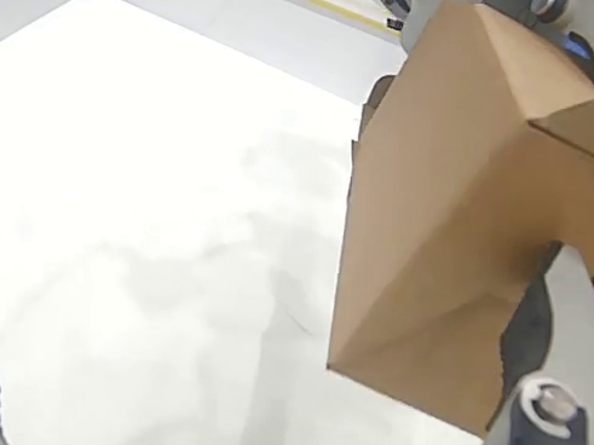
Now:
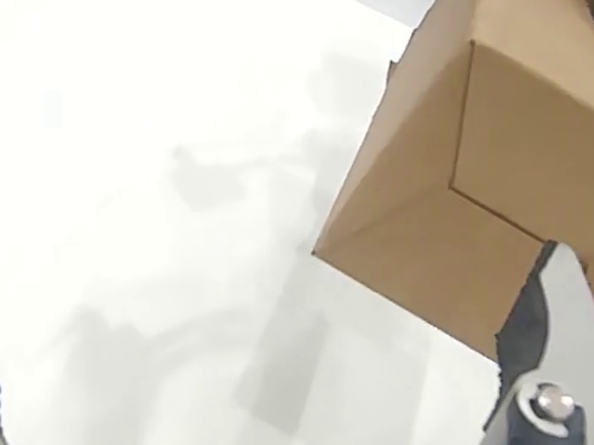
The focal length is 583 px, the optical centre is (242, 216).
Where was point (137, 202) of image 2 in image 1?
[75, 280]
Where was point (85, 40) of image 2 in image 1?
[27, 116]
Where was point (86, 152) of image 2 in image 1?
[22, 229]
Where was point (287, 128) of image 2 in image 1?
[234, 202]
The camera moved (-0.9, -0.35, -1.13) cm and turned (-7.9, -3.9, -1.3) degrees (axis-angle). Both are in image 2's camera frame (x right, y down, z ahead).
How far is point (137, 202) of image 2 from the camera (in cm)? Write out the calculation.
In image 1: (75, 280)
Lens distortion: small
Without the rotation = (75, 280) rotated by (7.9, 3.9, 1.3) degrees = (117, 196)
Disparity in x = 117 - 137 = -20 px
Pixels from centre = 117 - 242 = -125 px
Depth = (focal length × move right - pixels from centre × move ahead) / disparity = (583 × (-0.9) - (-125) × (-1.13)) / (-20) = (-524.7 - 141.25) / (-20) = -665.95 / (-20) = 33.3 cm
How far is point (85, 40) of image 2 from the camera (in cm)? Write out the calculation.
In image 1: (27, 116)
Lens distortion: small
Without the rotation = (27, 116) rotated by (7.9, 3.9, 1.3) degrees = (68, 29)
Disparity in x = 68 - 85 = -17 px
Pixels from centre = 68 - 242 = -174 px
Depth = (focal length × move right - pixels from centre × move ahead) / disparity = (583 × (-0.9) - (-174) × (-1.13)) / (-17) = (-524.7 - 196.62) / (-17) = -721.32 / (-17) = 42.4 cm
